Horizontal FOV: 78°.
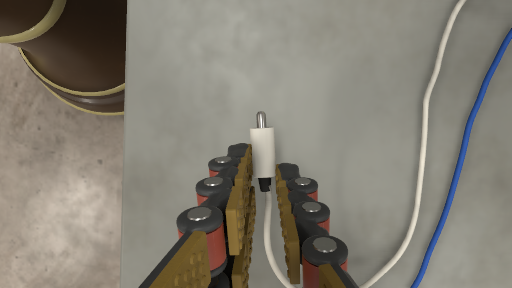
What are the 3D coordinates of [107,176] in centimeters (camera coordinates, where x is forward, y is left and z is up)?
(115.7, 54.6, -11.9)

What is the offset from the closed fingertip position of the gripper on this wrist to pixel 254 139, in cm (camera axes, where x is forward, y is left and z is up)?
(0.8, 0.5, 2.8)

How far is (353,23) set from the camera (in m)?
0.225

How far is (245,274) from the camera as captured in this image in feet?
0.390

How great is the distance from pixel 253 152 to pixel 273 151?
11 millimetres

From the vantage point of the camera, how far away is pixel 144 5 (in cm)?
22.8

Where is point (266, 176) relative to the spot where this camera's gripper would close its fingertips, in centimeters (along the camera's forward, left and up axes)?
(1.0, -0.1, 0.8)

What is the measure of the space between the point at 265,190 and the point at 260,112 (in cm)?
4.5

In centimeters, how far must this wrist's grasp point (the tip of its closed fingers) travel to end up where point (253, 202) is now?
1.0

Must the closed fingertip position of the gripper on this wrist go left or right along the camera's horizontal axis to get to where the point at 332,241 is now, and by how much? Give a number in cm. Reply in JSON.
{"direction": "right", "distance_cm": 2.1}

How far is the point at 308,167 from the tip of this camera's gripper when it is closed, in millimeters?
80

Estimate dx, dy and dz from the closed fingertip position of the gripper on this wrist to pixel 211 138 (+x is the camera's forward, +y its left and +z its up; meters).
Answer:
(0.071, 0.038, 0.030)

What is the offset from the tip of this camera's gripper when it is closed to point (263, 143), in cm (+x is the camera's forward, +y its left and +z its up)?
(0.8, 0.0, 2.6)

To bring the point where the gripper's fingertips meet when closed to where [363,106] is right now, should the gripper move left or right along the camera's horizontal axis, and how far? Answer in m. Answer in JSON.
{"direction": "right", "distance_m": 0.074}

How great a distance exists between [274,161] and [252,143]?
0.053 ft

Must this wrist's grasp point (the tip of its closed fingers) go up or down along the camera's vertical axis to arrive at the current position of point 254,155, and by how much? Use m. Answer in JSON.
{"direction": "up", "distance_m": 0.019}

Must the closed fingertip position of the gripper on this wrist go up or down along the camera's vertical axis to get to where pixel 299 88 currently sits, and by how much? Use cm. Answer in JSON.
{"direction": "up", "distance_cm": 6.7}

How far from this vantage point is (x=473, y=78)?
22.7cm

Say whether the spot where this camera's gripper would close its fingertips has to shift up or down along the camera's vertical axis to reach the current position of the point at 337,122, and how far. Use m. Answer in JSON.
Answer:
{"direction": "up", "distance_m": 0.042}

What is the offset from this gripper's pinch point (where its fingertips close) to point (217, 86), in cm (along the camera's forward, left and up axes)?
(6.6, 3.3, 6.8)
